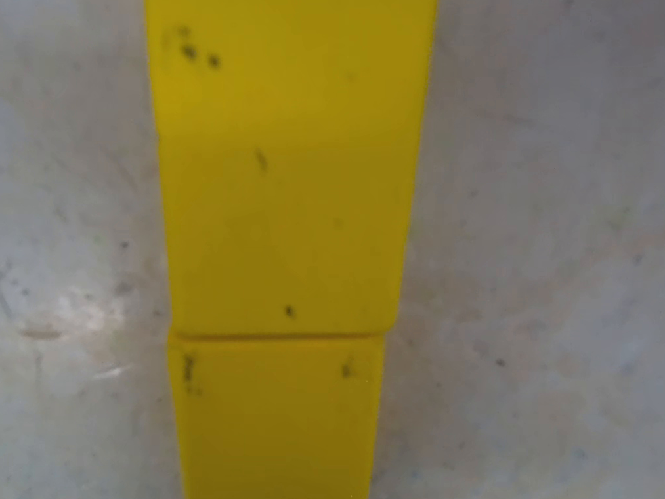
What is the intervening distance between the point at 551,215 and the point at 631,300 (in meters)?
0.022

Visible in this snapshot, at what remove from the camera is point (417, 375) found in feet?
0.256

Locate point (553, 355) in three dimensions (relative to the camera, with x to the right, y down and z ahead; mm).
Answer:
(37, 17, 81)

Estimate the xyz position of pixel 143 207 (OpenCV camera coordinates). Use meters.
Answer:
(-0.027, -0.005, 0.061)

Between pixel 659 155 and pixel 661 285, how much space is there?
21 mm

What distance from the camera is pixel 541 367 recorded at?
8.2 cm

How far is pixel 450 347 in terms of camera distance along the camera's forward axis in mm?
77

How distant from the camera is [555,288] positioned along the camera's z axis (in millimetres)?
76

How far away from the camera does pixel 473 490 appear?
91mm

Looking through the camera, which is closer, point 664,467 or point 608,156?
point 608,156

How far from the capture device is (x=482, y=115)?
6.4cm

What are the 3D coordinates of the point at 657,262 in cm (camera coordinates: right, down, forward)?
(5.1, 0.2, 7.7)

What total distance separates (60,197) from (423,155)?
5.1cm

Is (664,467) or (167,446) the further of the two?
(664,467)

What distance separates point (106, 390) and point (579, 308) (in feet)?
0.264

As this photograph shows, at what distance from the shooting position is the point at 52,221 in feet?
0.194

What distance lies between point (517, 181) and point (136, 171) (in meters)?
0.054

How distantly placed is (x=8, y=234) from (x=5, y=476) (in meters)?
0.046

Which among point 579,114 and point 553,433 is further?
point 553,433

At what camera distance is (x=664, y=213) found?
74 mm

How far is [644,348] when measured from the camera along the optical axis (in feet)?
0.275
